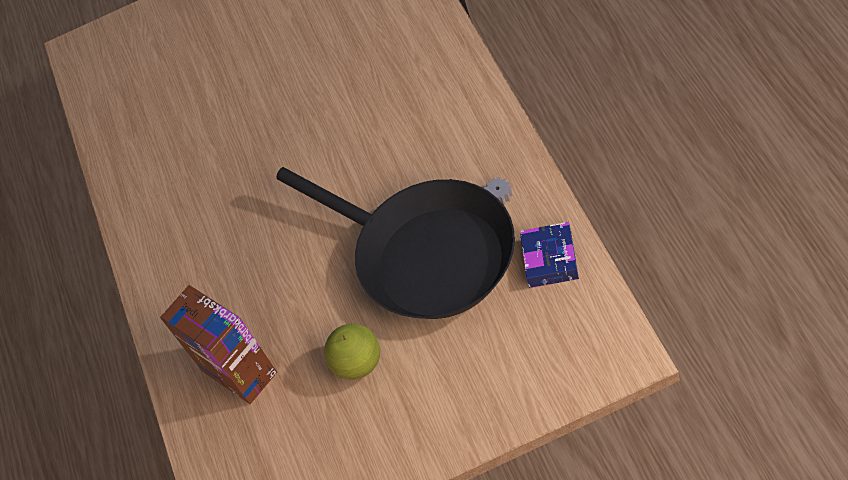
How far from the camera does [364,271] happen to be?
2.010m

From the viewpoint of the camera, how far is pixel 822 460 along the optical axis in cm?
261.3

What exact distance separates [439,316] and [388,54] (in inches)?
21.76

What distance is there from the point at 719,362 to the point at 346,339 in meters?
1.125

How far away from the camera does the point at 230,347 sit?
73.55 inches

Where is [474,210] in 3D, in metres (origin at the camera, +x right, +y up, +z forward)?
(0.076, 0.044, 2.053)

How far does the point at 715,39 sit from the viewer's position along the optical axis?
322.3cm

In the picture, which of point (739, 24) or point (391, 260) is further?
point (739, 24)

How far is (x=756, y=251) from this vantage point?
2.891 m

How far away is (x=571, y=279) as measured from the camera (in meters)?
1.957

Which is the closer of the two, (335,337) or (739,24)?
(335,337)

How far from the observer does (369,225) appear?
2.044 metres

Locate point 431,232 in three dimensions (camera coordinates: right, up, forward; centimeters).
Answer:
(1.1, 1.1, 205.6)

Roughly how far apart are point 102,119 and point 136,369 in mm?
901

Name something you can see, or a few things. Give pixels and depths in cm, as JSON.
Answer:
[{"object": "gear", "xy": [500, 189], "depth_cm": 205.2}, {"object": "box", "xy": [219, 343], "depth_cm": 184.4}]

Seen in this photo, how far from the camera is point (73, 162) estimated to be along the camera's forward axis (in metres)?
3.479

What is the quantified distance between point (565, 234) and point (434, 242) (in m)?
0.203

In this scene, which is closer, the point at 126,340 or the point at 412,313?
the point at 412,313
